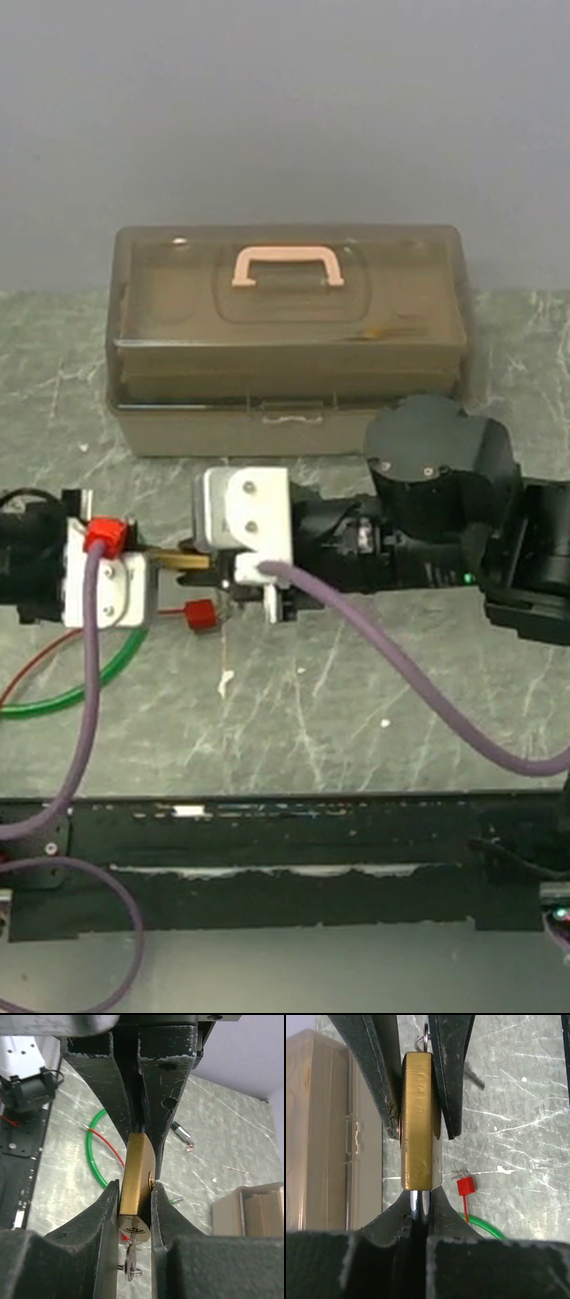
Does point [428, 1158] or the red tag at [465, 1185] sit farther from the camera? Answer: Farther: the red tag at [465, 1185]
6 inches — is point [432, 1036] closer than that to the camera? Reply YES or NO. Answer: YES
What's the depth to the padlock at [421, 1122]? Answer: It's 3.2 inches away.
distance camera point [526, 1106] Answer: It's roughly 18.5 inches from the lens.
I want the one farther from the camera, point [551, 1172] or point [457, 1099]. Answer: Probably point [551, 1172].
